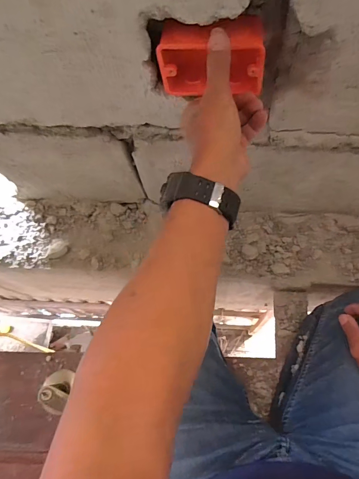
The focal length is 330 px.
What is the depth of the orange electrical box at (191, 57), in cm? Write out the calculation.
Endpoints: (156, 56), (265, 56)
Physical span ≈ 11.3 cm
Span in the image = 265 − 156 = 109 px
Depth = focal length × physical span ÷ span in the image = 330 × 11.3 ÷ 109 = 34.2 cm
